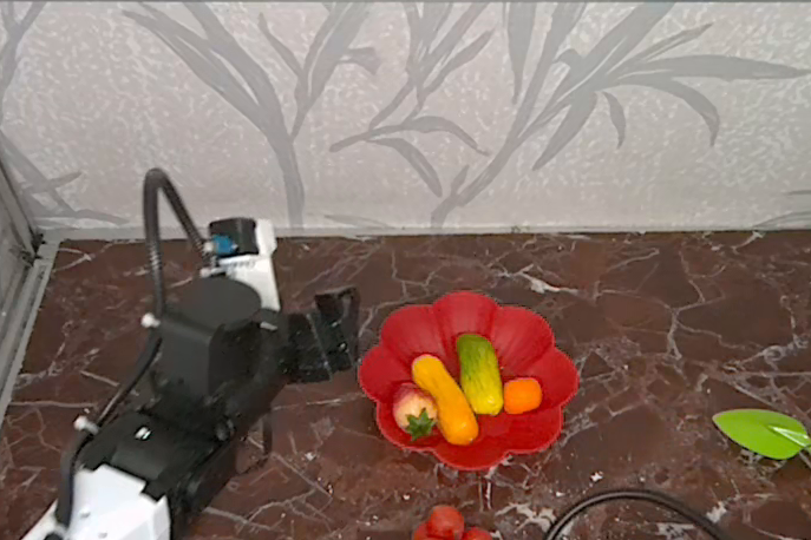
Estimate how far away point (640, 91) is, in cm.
111.3
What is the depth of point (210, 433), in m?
0.605
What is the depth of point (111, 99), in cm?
110.4
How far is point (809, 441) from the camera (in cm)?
100.2
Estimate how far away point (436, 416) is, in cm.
100.1
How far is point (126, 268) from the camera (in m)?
1.204
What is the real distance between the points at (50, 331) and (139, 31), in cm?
40.3
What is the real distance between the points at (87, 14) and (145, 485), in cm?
67.8
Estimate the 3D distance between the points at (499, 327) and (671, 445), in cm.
24.8
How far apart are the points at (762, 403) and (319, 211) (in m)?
0.646
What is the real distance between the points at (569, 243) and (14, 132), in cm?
76.2
